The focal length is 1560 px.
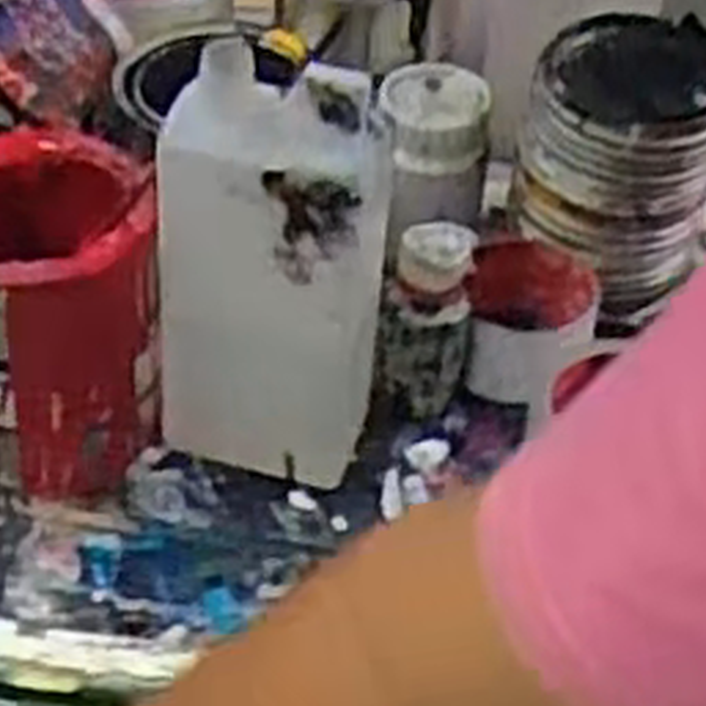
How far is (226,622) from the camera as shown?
72.9 centimetres

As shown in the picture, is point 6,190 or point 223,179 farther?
point 6,190

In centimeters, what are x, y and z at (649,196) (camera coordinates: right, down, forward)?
(15.4, -8.2, 82.2)

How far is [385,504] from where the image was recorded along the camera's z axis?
0.777m

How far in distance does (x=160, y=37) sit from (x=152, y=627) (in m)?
0.312

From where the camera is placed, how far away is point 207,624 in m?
0.726

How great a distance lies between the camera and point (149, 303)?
0.717 metres

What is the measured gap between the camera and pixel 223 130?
2.139ft

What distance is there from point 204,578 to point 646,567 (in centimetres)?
44.3

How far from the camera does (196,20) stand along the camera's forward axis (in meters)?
0.840

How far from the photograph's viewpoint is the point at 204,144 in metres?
0.648

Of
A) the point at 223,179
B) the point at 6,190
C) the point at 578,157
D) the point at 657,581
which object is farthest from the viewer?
the point at 578,157

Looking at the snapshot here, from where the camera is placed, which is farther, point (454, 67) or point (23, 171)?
point (454, 67)

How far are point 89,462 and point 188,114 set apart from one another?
0.637 ft

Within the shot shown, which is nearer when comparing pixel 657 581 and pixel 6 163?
pixel 657 581

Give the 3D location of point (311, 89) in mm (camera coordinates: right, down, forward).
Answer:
(-18, -111, 654)

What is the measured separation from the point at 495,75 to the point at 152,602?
1.111ft

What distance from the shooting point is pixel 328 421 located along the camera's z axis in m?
0.746

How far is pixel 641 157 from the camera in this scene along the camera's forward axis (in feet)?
2.636

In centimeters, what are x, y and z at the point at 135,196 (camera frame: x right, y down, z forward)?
(-9.8, -7.1, 69.9)

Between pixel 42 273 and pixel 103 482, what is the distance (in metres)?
0.127

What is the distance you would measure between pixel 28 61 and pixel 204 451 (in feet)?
0.710

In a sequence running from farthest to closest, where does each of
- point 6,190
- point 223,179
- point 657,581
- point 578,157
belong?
point 578,157
point 6,190
point 223,179
point 657,581
